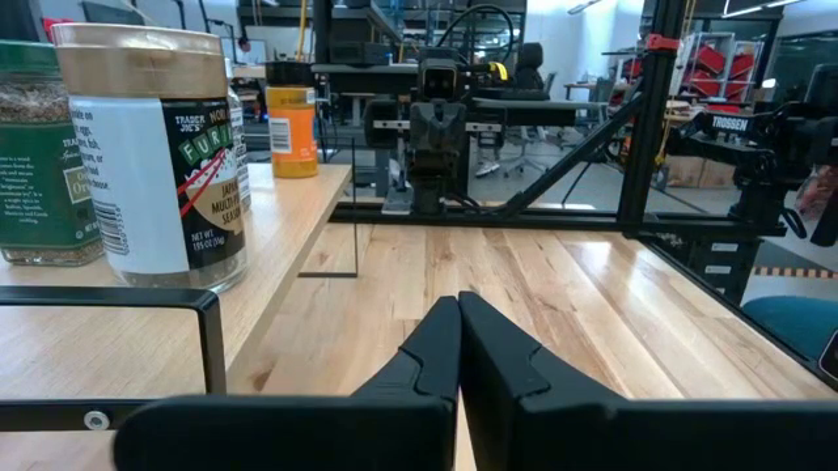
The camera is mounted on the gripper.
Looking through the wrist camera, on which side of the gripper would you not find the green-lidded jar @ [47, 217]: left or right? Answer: Right.
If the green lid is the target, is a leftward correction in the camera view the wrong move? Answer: No.
